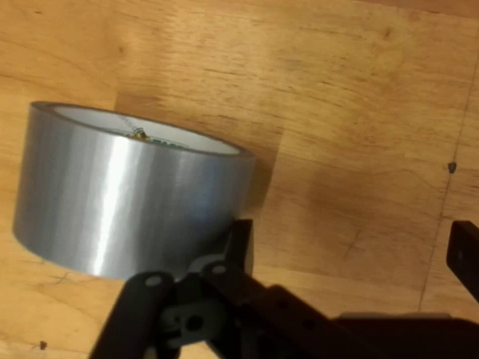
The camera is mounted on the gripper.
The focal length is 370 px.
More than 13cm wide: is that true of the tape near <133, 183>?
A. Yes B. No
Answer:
B. No
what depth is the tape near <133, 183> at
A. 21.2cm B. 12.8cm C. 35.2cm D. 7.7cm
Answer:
B. 12.8cm
